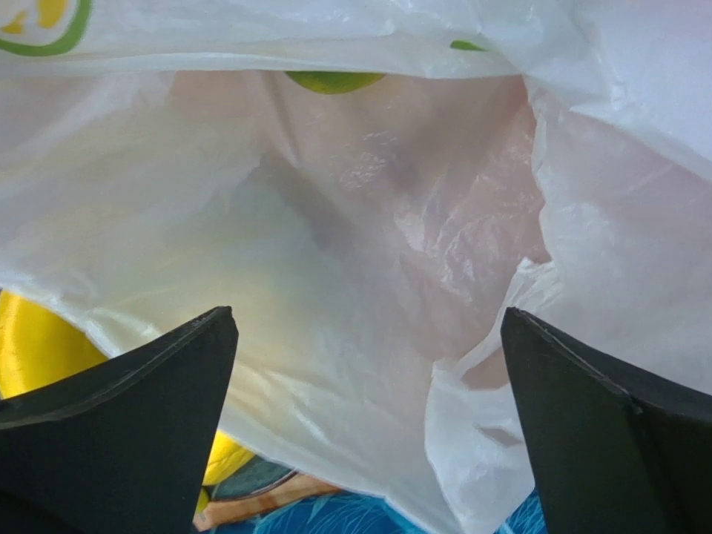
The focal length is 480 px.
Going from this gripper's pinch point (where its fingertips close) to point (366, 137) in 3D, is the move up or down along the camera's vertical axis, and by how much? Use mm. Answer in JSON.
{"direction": "up", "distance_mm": 89}

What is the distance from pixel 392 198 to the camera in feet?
0.880

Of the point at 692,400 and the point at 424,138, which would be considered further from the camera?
the point at 424,138

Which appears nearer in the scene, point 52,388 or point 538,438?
point 52,388

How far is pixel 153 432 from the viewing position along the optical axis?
9.7 centimetres

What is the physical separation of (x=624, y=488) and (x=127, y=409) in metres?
0.087

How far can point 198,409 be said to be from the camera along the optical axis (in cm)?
12.1

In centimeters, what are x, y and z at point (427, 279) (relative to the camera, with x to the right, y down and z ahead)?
(4.0, 0.7, 26.6)

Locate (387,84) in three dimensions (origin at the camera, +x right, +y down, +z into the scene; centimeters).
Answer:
(1.8, -10.0, 26.1)

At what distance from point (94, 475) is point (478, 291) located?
0.698 feet

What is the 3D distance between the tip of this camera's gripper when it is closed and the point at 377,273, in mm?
122

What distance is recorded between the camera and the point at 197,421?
12.0 centimetres

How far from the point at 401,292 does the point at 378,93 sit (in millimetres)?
111

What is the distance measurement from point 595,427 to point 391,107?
0.693 feet

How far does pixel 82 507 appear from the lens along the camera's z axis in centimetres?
7.4

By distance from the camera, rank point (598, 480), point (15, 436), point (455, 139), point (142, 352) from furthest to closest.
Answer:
point (455, 139) → point (142, 352) → point (598, 480) → point (15, 436)

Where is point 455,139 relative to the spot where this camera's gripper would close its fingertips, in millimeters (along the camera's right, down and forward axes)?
(49, -85, 105)

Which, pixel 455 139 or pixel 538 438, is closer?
pixel 538 438

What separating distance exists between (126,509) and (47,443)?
28mm

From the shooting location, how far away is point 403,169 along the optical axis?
0.265 metres

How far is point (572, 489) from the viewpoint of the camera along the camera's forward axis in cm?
9.8

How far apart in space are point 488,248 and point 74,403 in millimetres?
215

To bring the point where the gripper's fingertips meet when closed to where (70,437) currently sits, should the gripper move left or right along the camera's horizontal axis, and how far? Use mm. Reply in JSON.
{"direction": "left", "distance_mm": 46}

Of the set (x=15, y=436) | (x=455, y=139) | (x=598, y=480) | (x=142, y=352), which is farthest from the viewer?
(x=455, y=139)

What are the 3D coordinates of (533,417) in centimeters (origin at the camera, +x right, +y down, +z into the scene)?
(4.6, 3.9, 12.1)

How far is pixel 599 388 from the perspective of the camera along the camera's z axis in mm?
85

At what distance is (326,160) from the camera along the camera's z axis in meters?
0.271
